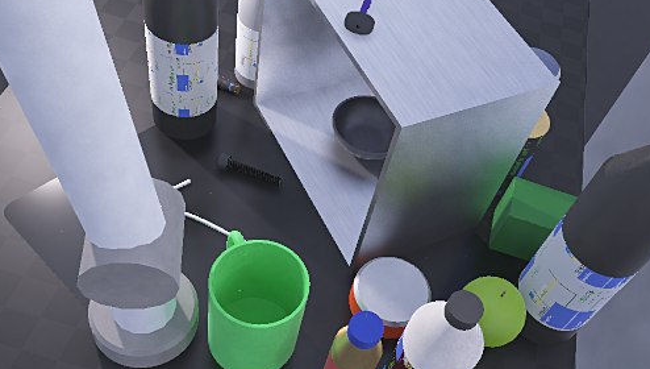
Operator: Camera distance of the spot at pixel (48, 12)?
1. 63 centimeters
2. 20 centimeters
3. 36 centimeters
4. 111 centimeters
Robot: 3.
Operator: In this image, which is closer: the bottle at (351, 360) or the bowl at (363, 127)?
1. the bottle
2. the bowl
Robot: 1.
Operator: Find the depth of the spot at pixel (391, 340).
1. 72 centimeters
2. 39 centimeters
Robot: 1.
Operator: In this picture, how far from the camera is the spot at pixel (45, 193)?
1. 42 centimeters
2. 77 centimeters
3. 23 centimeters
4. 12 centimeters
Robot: 2.
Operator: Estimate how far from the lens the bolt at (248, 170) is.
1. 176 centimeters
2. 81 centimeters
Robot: 2.
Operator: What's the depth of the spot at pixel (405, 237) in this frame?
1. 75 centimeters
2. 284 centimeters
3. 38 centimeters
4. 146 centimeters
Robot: 1.
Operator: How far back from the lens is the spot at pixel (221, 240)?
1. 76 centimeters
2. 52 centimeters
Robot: 1.
